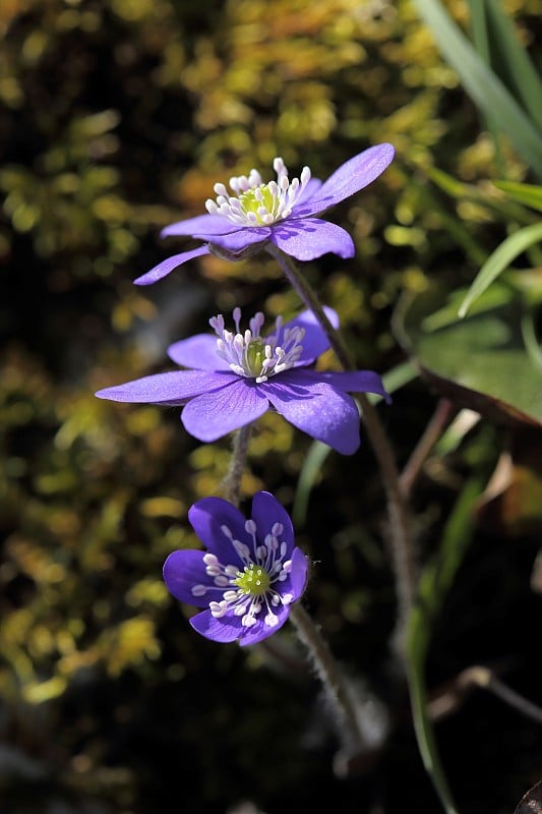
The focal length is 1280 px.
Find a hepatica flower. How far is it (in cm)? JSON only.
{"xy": [256, 382], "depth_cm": 11.7}
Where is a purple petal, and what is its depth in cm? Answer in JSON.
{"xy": [168, 387], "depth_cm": 11.6}
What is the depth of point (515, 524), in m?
0.146
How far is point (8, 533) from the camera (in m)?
0.172
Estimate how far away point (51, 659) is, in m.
0.165
